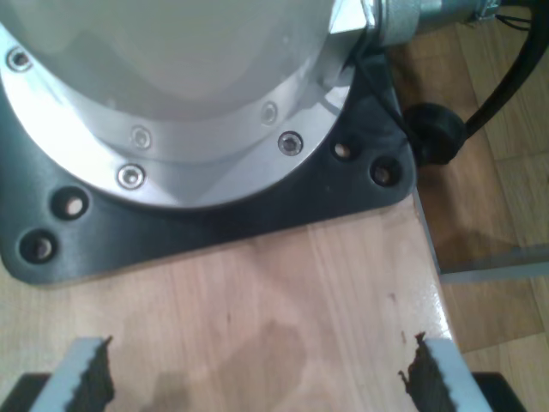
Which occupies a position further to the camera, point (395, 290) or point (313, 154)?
point (395, 290)

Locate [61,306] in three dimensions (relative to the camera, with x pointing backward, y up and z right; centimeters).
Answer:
(-18.1, -3.3, -7.3)

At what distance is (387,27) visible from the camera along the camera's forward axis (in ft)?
0.502

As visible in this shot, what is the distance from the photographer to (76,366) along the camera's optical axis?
11.2cm

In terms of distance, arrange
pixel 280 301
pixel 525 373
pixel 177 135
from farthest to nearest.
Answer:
pixel 525 373 > pixel 280 301 > pixel 177 135

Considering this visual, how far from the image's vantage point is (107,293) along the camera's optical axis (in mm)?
184

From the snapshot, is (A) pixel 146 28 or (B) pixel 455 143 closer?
(A) pixel 146 28

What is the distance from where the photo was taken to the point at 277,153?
163 mm

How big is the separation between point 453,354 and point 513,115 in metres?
0.993

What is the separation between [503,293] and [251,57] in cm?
96.5

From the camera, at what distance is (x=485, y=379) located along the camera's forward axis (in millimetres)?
116

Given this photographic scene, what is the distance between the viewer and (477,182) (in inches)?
38.15

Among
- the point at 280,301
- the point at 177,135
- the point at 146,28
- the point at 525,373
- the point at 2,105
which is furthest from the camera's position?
the point at 525,373

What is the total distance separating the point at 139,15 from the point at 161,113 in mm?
33

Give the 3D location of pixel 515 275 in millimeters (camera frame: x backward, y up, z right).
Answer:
(-516, -64, 235)

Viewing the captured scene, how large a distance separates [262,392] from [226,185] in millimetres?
76

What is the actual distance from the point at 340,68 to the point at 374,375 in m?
0.110

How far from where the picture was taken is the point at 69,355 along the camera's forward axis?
0.115 m

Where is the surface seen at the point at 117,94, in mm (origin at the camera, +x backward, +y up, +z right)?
(-92, 20, -28)

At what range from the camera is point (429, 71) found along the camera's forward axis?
1027 mm

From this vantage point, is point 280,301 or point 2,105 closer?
point 2,105

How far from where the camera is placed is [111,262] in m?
0.181

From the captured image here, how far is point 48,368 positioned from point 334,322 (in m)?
0.100
